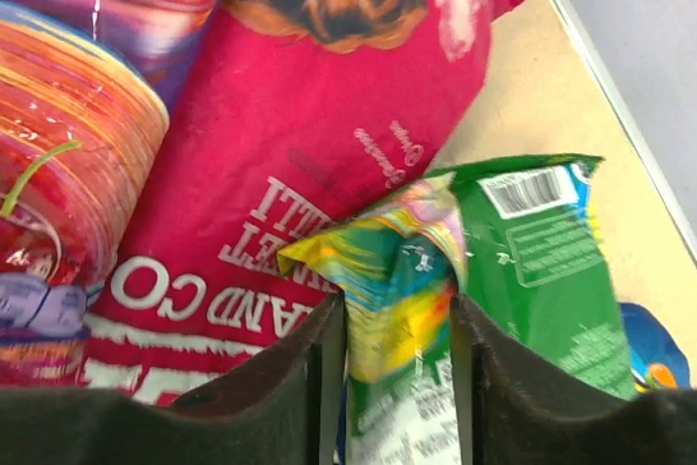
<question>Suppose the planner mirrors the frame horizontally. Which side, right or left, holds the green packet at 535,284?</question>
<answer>left</answer>
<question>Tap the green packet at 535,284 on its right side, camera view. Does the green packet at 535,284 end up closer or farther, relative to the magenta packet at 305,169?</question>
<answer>closer</answer>
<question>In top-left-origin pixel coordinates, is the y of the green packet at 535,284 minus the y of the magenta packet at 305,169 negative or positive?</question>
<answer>positive</answer>
